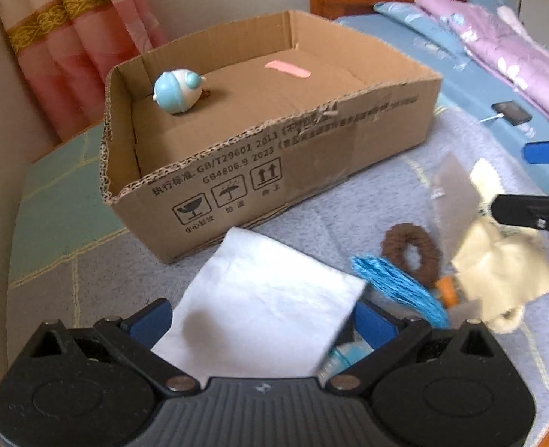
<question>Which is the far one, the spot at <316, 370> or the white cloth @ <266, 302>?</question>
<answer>the white cloth @ <266, 302></answer>
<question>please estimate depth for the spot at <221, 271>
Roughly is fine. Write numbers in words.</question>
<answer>seven inches</answer>
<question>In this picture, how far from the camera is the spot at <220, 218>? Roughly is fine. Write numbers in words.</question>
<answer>seven inches</answer>
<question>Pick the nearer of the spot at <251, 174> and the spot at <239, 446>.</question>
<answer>the spot at <239, 446></answer>
